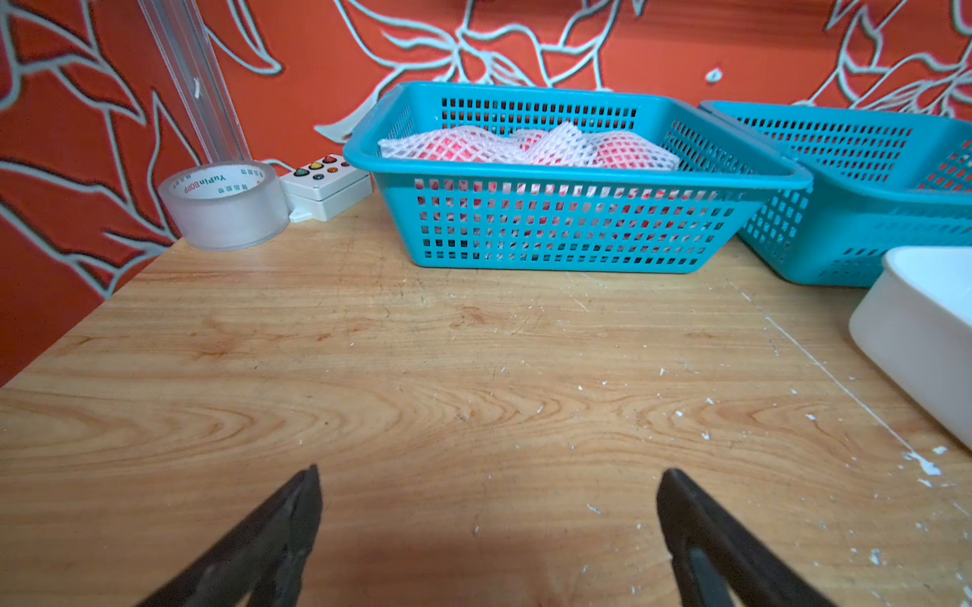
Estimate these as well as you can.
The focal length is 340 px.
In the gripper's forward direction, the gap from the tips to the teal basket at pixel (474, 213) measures 8 inches.
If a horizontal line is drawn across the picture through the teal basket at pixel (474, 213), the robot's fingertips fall below it.
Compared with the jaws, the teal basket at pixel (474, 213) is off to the left.
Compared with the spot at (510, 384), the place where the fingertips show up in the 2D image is lower.
